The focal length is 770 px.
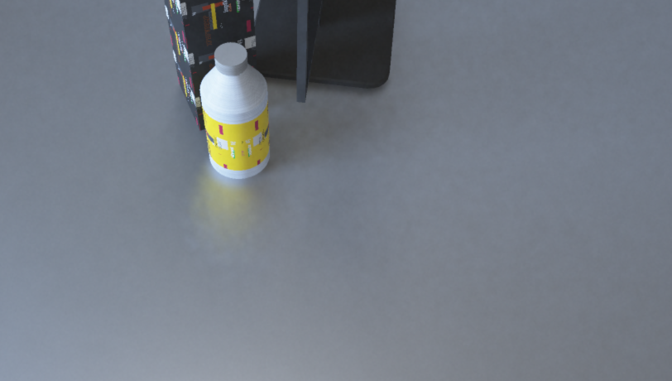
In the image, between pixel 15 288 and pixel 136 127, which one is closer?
pixel 15 288

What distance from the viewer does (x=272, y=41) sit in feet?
3.031

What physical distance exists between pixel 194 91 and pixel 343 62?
0.641 feet

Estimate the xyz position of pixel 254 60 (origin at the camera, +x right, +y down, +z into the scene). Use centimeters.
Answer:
(-8.5, -13.5, 80.2)

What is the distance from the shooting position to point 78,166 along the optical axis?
0.821 metres

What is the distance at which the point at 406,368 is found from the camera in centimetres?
71.2

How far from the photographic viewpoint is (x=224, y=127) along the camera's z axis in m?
0.752

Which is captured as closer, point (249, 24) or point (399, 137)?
point (249, 24)

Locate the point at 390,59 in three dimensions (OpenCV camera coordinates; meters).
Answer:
(0.065, -0.156, 0.919)

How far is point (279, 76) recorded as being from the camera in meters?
0.899

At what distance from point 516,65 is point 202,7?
1.336 feet

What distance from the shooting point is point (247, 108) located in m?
0.735

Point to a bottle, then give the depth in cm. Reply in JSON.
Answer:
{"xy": [236, 113], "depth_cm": 73.4}

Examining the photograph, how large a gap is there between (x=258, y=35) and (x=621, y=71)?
444 mm

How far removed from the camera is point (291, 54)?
0.914 metres

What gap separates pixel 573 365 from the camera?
0.722 metres

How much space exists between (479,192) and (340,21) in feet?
0.934

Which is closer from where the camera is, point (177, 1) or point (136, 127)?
point (177, 1)
